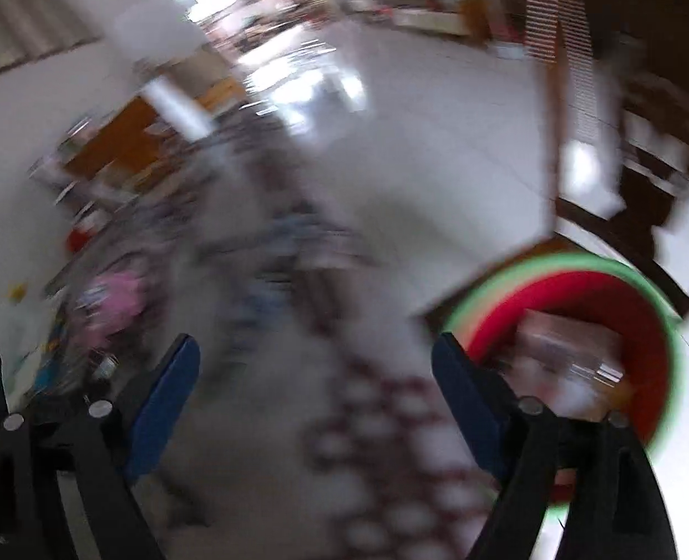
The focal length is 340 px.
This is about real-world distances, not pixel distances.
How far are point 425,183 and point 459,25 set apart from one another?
57.03 inches

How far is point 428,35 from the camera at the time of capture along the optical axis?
2223 millimetres

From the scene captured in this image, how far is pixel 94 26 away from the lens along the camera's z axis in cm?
184.8

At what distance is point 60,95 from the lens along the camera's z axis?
120.5cm

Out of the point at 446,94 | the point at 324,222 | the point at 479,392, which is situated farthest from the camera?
the point at 446,94

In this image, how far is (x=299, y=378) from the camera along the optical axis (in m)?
0.266

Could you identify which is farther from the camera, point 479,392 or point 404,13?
point 404,13

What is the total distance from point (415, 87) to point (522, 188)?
111.1 cm

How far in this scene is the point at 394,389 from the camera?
0.742 feet

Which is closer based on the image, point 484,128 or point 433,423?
point 433,423

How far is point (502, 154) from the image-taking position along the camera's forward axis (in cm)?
126.4

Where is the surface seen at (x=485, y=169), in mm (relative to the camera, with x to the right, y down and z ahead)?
(585, -437, 1266)

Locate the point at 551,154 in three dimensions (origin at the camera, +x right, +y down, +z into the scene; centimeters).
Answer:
(34.6, -19.4, 45.8)

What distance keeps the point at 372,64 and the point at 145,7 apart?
95.04 inches

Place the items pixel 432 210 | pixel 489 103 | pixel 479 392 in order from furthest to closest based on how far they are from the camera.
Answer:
pixel 489 103 > pixel 432 210 > pixel 479 392

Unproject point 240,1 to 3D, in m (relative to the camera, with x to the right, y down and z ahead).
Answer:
(-1.360, -3.785, 3.364)

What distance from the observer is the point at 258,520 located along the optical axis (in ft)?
0.676

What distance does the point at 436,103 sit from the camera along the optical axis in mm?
1653

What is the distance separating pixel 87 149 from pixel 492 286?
0.935 metres

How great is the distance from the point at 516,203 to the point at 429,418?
113.4cm

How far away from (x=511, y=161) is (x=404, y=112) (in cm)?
76.1

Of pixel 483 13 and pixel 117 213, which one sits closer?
pixel 117 213

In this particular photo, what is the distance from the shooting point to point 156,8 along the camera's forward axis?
221.0 centimetres
